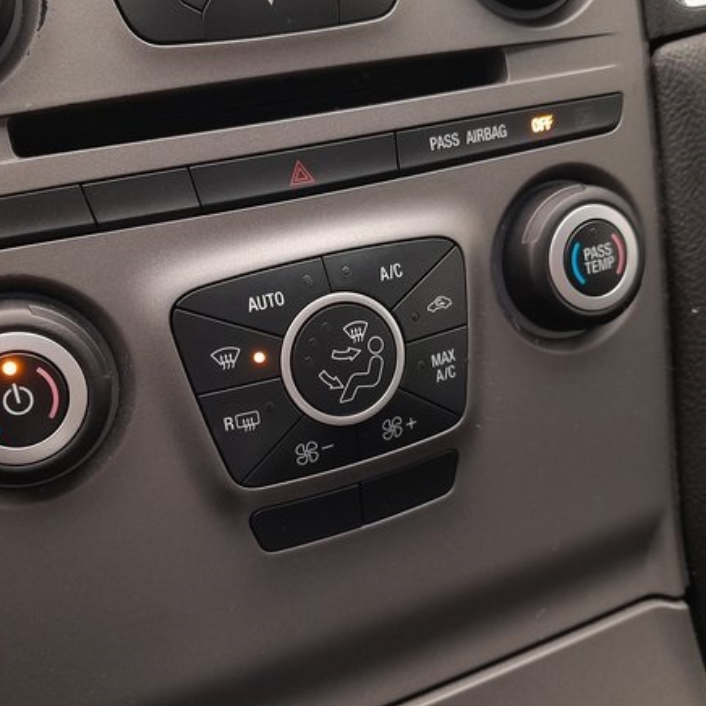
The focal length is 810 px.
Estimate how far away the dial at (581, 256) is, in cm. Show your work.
Edges: (572, 181), (572, 330)
True size ≈ 4.4 cm
Size in the image = 330 - 181 = 149 px
Distance = focal length * true size / size in the image = 810 * 4.4 / 149 = 23.9 cm
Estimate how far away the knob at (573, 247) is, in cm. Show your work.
Edges: (573, 181), (573, 330)
True size ≈ 4.4 cm
Size in the image = 330 - 181 = 149 px
Distance = focal length * true size / size in the image = 810 * 4.4 / 149 = 23.9 cm
